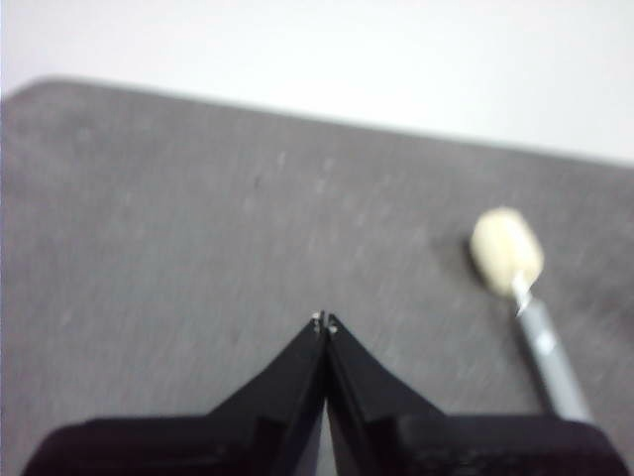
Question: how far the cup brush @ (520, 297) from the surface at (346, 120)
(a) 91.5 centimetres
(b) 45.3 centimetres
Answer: (b) 45.3 centimetres

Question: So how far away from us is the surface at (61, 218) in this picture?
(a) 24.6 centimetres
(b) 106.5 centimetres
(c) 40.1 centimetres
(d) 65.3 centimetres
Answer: (c) 40.1 centimetres

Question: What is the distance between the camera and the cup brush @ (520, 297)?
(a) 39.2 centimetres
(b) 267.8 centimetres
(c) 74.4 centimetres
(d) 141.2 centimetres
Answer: (a) 39.2 centimetres

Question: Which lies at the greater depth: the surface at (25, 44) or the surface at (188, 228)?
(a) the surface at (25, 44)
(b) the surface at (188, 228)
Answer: (a) the surface at (25, 44)

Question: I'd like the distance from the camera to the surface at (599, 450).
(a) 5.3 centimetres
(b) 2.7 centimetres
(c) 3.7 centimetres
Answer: (a) 5.3 centimetres

